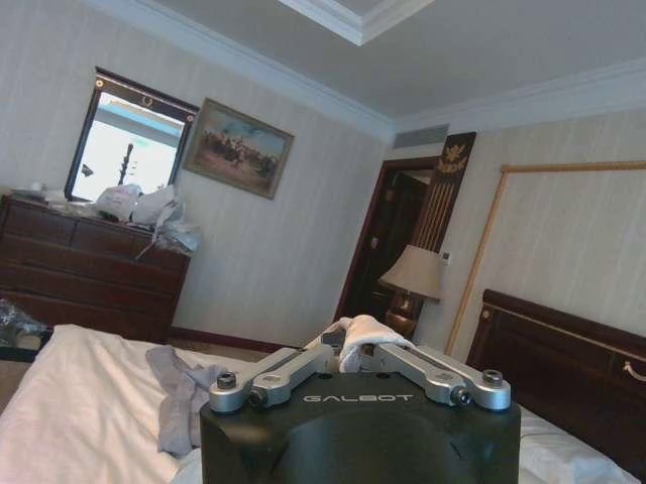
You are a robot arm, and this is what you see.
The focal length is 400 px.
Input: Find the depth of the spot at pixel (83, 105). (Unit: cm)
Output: 288.0 centimetres
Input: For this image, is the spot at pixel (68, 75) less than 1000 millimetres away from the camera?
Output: No
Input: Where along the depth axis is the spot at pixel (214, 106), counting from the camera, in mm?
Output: 3254 millimetres
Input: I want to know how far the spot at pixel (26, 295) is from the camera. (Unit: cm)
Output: 249.4 centimetres
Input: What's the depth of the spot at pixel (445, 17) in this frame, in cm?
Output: 211.6 centimetres
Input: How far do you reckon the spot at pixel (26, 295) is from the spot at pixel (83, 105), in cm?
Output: 140.8 centimetres
